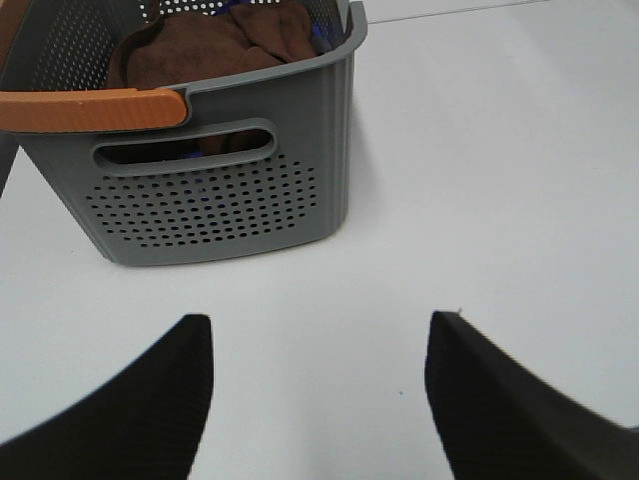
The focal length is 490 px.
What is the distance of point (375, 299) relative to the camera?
1.339 feet

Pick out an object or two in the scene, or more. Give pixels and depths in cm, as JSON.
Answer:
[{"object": "curved orange handle", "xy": [91, 109], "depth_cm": 28.9}, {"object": "dark reddish-brown plush towel", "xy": [201, 45], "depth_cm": 43.3}, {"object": "grey perforated plastic basket", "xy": [221, 210], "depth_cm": 38.1}]

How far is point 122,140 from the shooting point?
31.2 cm

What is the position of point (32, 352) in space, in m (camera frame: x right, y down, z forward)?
(-0.226, 0.106, 0.394)

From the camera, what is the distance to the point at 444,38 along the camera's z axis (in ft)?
2.16

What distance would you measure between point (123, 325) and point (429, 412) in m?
0.25

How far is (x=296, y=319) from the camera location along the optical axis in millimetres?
400

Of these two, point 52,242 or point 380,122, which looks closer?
point 52,242

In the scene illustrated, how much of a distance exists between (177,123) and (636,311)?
370mm

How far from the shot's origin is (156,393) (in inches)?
3.25

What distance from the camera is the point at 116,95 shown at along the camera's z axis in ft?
0.94

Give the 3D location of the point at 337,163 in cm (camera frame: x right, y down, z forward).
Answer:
(1.6, -4.2, 38.1)

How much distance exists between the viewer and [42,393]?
372 mm

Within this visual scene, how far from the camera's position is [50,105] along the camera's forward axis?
288mm

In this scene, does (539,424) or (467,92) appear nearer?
(539,424)

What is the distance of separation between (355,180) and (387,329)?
167mm

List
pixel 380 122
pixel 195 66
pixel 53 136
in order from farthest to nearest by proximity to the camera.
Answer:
pixel 380 122
pixel 195 66
pixel 53 136

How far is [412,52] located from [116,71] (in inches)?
15.01
